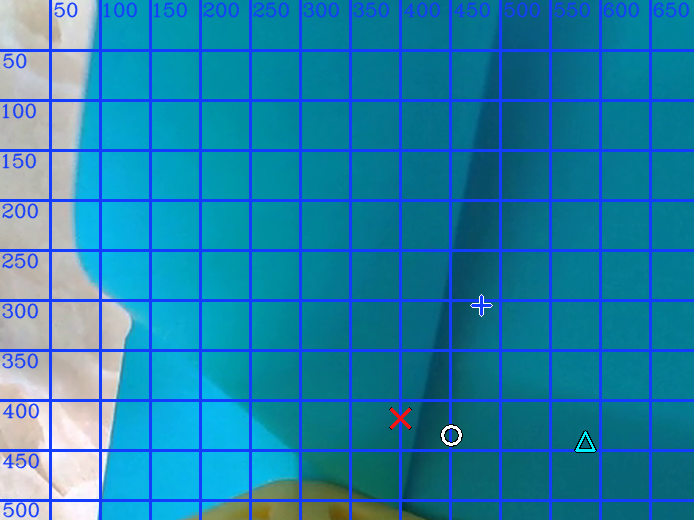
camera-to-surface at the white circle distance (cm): 7.1
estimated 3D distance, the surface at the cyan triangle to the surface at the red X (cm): 2.2
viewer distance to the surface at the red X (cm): 7.6
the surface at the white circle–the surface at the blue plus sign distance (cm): 1.7
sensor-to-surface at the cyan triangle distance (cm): 6.2
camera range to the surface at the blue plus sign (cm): 6.5
